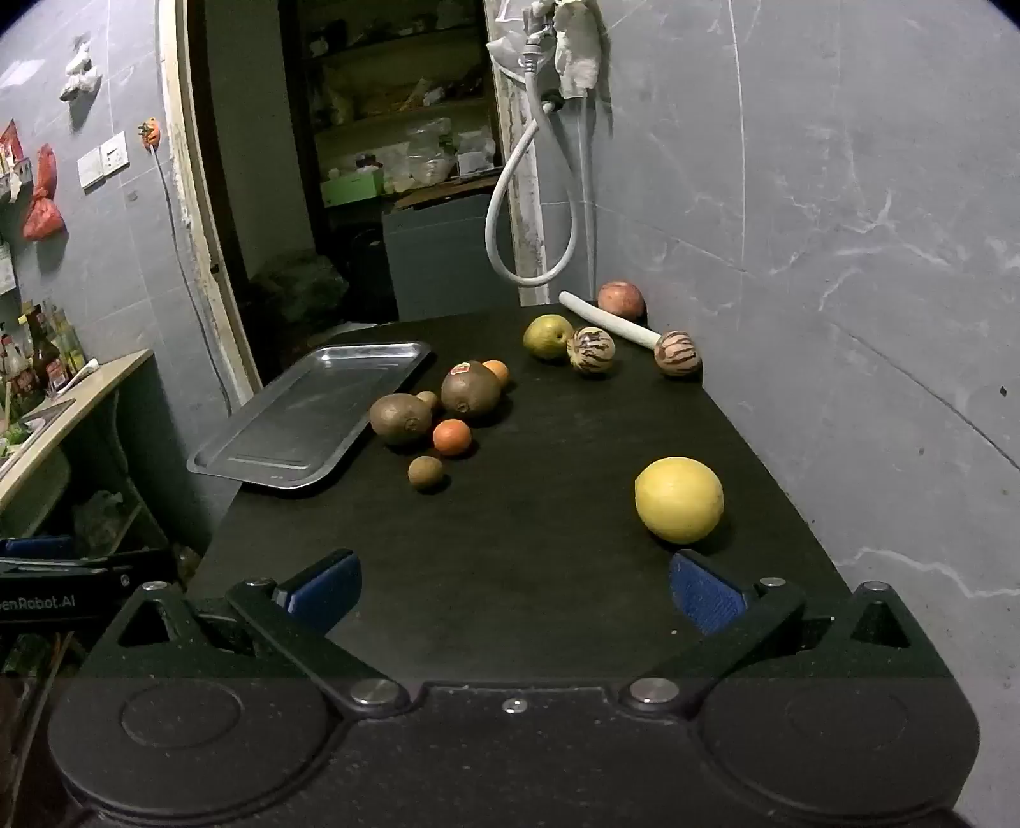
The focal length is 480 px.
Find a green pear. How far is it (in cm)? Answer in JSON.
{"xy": [547, 337], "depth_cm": 52.6}
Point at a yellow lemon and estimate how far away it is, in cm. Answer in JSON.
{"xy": [679, 500], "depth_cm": 27.8}
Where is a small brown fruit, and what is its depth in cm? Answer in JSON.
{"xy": [425, 473], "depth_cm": 37.4}
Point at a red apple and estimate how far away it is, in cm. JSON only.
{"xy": [621, 299], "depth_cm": 61.9}
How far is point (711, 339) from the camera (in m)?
0.442
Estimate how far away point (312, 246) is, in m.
1.940
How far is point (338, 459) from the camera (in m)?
0.412
